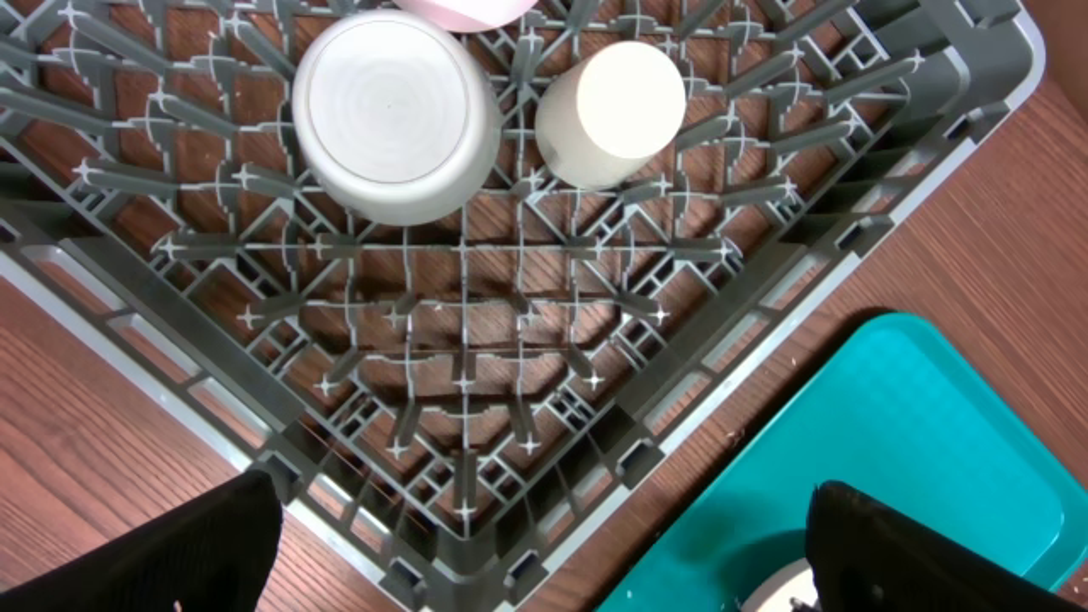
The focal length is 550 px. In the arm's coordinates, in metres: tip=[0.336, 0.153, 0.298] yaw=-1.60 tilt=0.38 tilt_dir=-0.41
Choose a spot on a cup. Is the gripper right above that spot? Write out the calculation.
Cup: at (395, 107)
Where the gripper would land: (481, 311)
Gap right in the image ≈ -0.047 m
Gap up in the image ≈ 0.115 m
Image right, in the arm's axes = (cos(yaw), sin(yaw)) = (cos(-1.60), sin(-1.60)) = (-0.029, -1.000)
Image up, in the arm's axes = (-sin(yaw), cos(yaw)) = (1.000, -0.029)
Move = gap right · image right + gap up · image up = -0.047 · (-0.029, -1.000) + 0.115 · (1.000, -0.029) = (0.116, 0.044) m
Target = tip + move = (0.336, 0.153) + (0.116, 0.044) = (0.452, 0.197) m
Length of the move = √(0.116² + 0.044²) = 0.124 m
Lined up (within 0.02 m)? 0.124 ≥ 0.02, so no
